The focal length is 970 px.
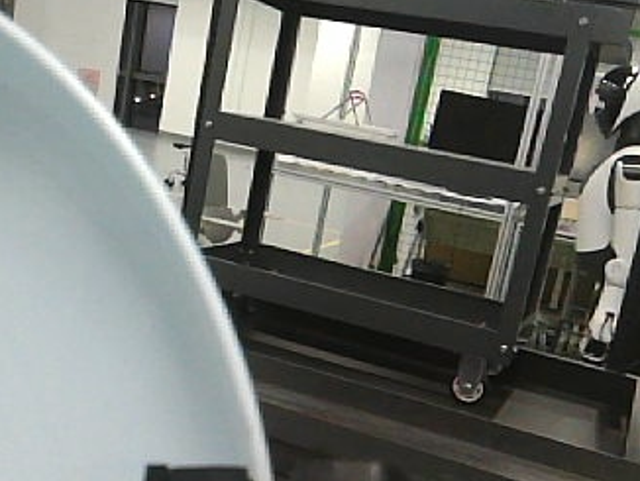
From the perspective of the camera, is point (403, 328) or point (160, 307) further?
point (403, 328)

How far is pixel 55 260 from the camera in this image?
14.7 centimetres

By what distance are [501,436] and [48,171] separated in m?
1.109

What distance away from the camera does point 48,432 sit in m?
0.145

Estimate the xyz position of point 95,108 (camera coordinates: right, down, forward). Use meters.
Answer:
(-0.030, -0.018, 0.130)

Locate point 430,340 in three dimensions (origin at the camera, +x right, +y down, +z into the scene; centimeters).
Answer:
(20.4, 18.5, 179.4)

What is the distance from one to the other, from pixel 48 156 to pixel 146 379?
0.037 m

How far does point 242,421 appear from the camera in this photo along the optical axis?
0.408ft

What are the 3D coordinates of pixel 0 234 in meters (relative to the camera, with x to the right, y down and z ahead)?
(-0.050, -0.001, 0.150)

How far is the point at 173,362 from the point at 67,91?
41 mm

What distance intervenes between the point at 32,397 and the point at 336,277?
197.0 cm

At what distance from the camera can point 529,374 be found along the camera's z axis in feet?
6.139

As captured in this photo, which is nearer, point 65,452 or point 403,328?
point 65,452

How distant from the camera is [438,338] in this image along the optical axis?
5.864ft

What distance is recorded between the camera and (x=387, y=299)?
202.5 cm

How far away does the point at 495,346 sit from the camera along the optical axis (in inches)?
69.05

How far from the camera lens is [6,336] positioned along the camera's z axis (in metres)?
0.148

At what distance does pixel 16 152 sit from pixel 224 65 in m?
1.797

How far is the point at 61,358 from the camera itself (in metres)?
0.145
